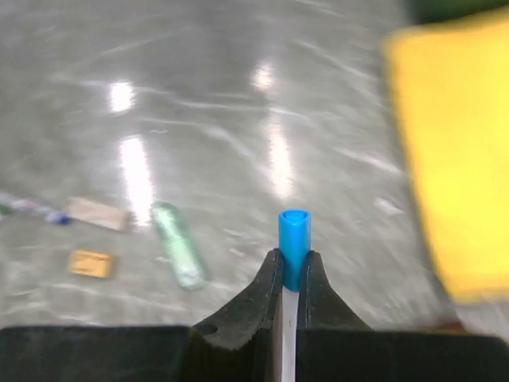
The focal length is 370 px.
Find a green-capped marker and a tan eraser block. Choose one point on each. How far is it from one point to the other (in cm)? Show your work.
Green-capped marker: pixel (184, 258), depth ~ 34.6 cm
Tan eraser block: pixel (84, 210), depth ~ 34.1 cm
Gap in the image plane ~ 10.2 cm
Depth gap = 34.6 - 34.1 = 0.5 cm
Distance = sqrt(gap in the image plane**2 + depth gap**2) = sqrt(10.2**2 + 0.5**2) = 10.2 cm
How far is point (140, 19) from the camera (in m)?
0.36
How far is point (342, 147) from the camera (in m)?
0.38
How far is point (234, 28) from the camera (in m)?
0.37
